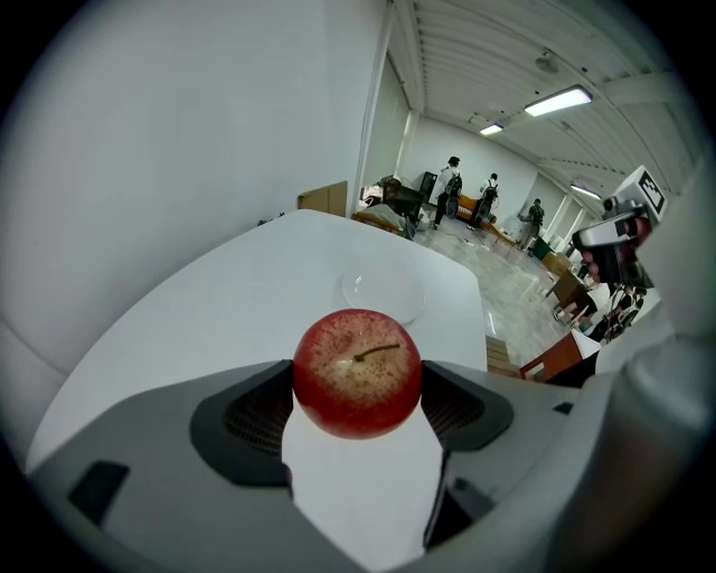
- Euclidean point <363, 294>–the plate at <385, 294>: 0.04m.
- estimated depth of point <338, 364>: 0.07m.
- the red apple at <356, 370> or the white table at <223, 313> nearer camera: The red apple.
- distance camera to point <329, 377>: 0.06m.
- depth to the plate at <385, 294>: 0.30m.
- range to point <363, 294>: 0.29m.
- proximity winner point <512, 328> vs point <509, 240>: Point <512, 328>.
